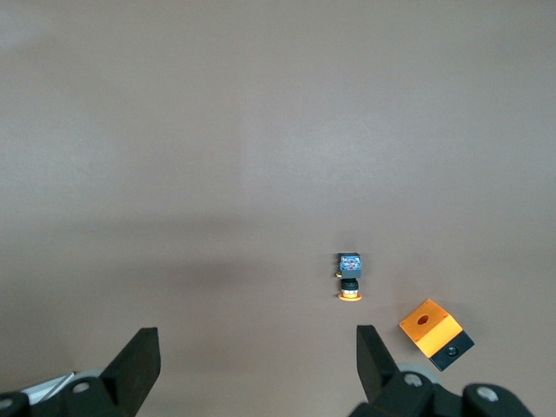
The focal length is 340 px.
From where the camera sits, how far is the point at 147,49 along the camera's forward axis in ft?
1.812

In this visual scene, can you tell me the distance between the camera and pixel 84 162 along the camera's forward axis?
1.866ft

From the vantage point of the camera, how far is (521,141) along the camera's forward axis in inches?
22.37

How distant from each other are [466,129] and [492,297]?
0.988 feet

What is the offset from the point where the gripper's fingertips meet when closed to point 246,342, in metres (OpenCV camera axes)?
(-0.050, 0.177, 0.435)

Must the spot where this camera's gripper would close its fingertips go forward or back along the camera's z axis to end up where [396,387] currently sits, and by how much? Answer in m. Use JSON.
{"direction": "back", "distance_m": 0.063}

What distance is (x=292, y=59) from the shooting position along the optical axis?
0.555 metres

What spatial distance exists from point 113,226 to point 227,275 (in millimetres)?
214

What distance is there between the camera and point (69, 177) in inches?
22.46

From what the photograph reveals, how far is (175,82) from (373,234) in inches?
16.64

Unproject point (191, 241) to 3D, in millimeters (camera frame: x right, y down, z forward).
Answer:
(-153, 56, 582)

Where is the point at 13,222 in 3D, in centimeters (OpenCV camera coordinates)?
(-46.2, 2.2, 57.6)

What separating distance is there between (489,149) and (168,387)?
0.705m

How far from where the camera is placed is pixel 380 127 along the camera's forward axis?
56.5cm

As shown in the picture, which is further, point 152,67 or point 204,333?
point 204,333

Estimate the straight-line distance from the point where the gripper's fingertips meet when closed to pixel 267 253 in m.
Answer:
0.421

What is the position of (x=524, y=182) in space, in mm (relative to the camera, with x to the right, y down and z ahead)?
(421, -48, 575)

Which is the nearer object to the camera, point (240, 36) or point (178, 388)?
point (240, 36)

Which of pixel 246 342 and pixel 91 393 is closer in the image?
pixel 91 393

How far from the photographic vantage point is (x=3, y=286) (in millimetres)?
586

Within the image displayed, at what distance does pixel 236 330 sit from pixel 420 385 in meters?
0.534

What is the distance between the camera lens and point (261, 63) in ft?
1.821

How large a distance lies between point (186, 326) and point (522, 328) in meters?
0.602

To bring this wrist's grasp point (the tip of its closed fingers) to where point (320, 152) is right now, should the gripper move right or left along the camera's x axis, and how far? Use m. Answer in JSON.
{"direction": "right", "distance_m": 0.078}

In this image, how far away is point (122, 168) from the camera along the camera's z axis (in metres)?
0.570
